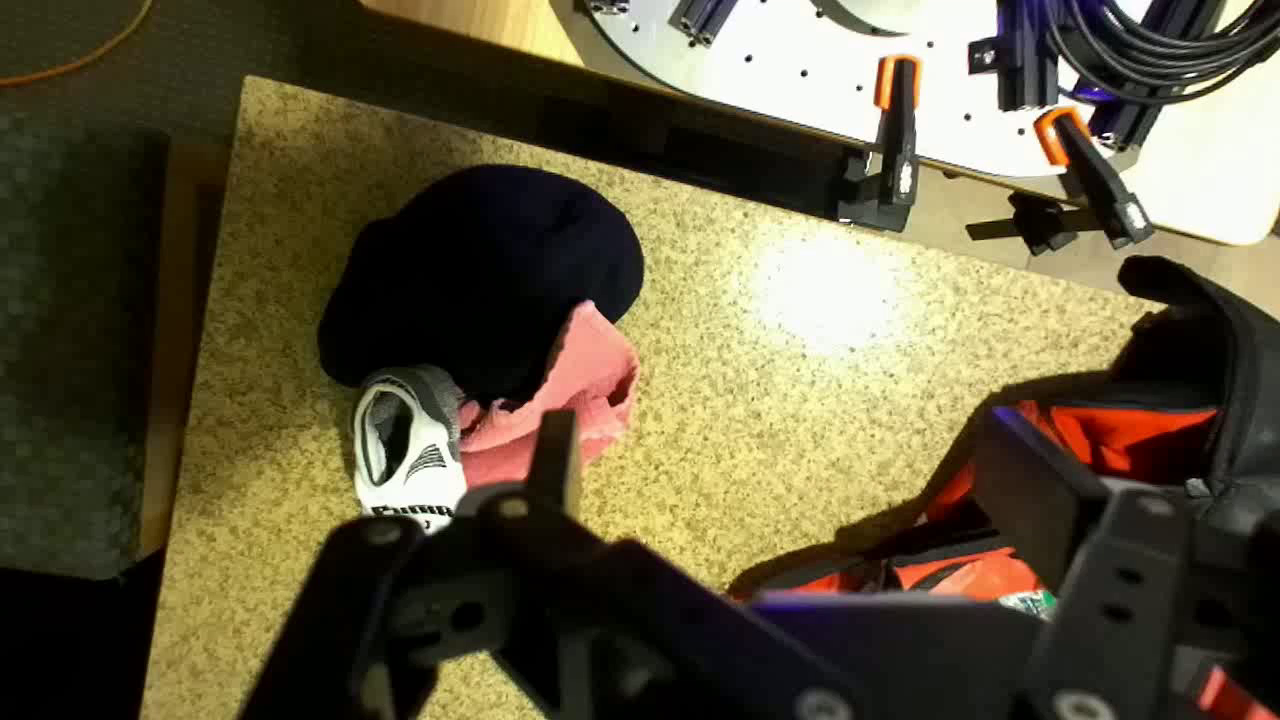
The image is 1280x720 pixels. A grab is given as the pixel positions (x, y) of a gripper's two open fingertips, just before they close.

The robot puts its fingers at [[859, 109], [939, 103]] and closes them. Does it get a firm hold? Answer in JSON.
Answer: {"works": true}

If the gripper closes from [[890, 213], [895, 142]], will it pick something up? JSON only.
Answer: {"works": false, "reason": "finger_hits_object"}

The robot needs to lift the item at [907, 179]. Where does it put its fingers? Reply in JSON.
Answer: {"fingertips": [[868, 128], [920, 133]]}

